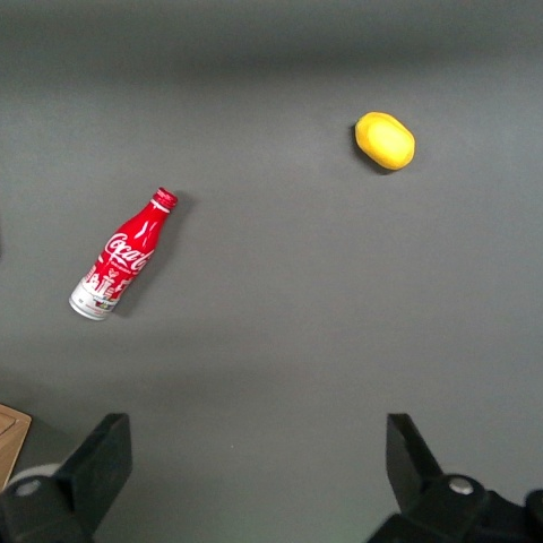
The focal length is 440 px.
Input: After rotating the photo 90 degrees counterclockwise, is the yellow lemon higher or lower than the red cola bottle at pixel [122, 256]?
Output: higher
Input: After the wrist spins the camera half a turn around its viewing axis, where would the red cola bottle at pixel [122, 256] be relative to the yellow lemon: right or left?
Output: right
